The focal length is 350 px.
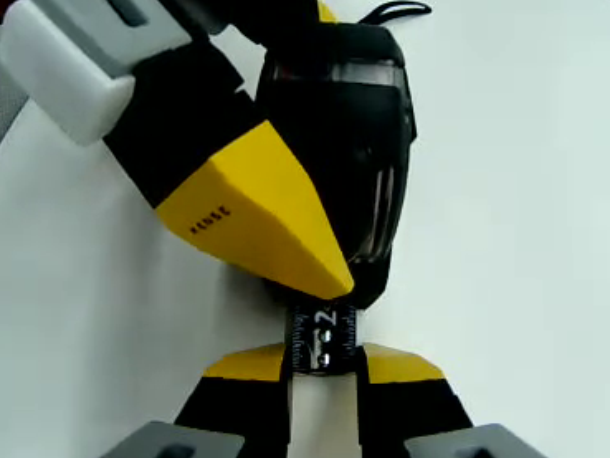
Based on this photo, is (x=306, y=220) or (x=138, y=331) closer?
(x=306, y=220)

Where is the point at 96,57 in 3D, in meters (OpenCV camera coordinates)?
(-0.038, -0.029, 0.049)

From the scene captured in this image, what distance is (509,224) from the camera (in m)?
0.153

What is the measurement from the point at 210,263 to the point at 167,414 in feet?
0.228

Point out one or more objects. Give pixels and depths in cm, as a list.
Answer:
- case (344, 156): 8.6 cm

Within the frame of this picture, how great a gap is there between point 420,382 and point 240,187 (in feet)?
0.224

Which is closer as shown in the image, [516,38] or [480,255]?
[480,255]

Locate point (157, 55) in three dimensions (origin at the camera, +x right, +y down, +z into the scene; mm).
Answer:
(-29, -33, 58)

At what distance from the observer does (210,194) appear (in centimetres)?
6.7

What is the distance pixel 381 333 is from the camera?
0.444ft

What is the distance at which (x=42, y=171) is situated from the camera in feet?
0.593

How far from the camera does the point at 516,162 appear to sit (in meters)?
0.169

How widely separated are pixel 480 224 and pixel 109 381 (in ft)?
0.606

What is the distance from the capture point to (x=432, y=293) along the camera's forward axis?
0.465 ft

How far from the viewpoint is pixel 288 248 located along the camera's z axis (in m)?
0.077

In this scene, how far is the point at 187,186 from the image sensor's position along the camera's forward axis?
6.7 cm

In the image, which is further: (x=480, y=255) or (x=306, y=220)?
(x=480, y=255)

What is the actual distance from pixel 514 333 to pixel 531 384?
0.026 m
